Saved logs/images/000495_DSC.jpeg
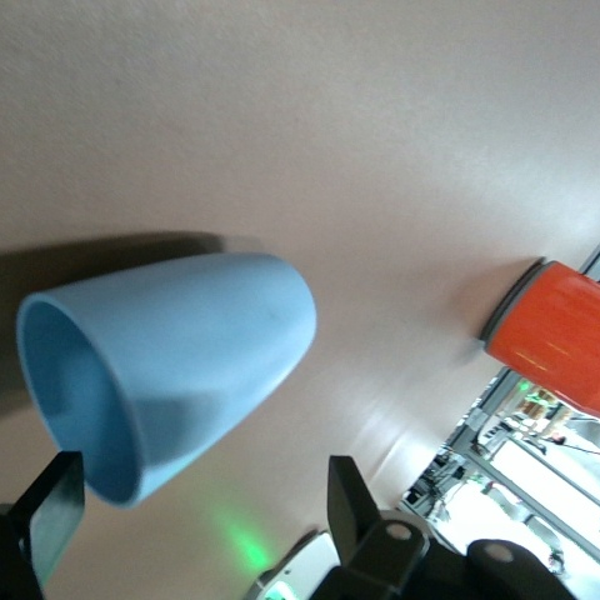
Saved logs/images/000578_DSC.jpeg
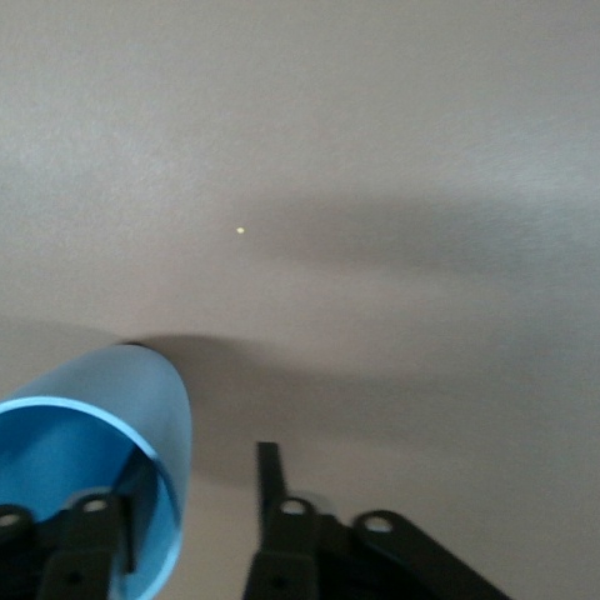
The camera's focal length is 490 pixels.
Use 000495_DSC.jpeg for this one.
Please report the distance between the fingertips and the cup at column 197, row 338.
5.3 centimetres
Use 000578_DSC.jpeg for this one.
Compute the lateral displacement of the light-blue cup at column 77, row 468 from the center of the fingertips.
6.3 centimetres to the left
